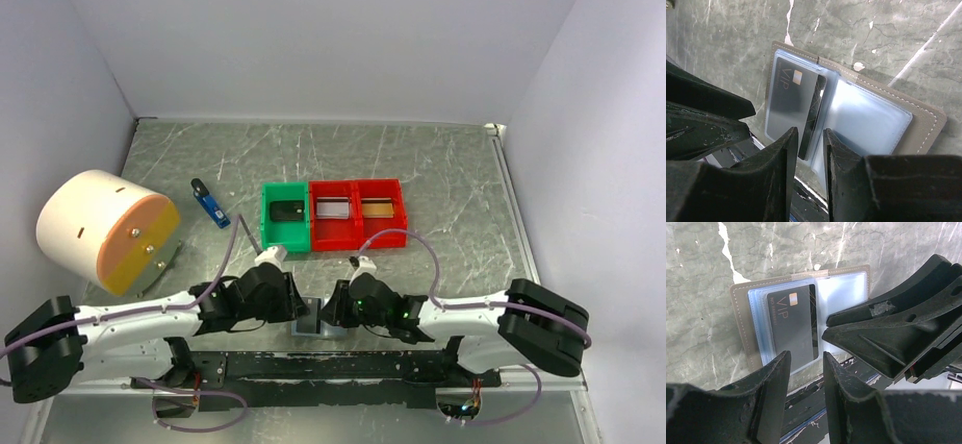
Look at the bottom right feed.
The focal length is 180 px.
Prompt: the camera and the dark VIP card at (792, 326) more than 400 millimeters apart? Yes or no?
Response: no

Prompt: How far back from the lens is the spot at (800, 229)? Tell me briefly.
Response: 168 millimeters.

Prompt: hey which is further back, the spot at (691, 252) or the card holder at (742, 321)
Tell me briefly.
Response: The card holder at (742, 321) is deeper.

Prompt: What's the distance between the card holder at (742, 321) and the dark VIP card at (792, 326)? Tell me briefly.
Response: Around 45 millimeters, point to point.

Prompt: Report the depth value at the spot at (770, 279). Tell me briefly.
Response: Around 165 millimeters.

